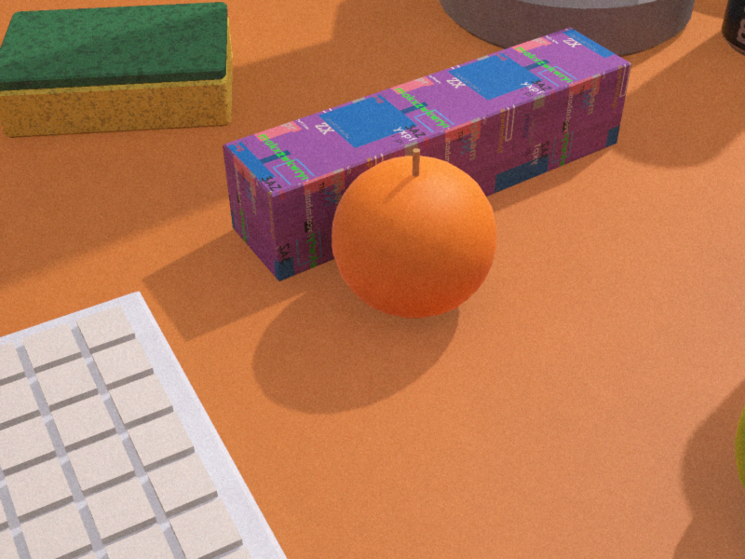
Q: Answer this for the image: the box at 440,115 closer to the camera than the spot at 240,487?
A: No
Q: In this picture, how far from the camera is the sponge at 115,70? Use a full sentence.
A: Relative to the camera, the sponge at 115,70 sits at a depth of 45.3 cm.
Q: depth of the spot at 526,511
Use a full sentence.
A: The spot at 526,511 lies at roughly 31.0 cm from the camera.
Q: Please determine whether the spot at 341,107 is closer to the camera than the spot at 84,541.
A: No
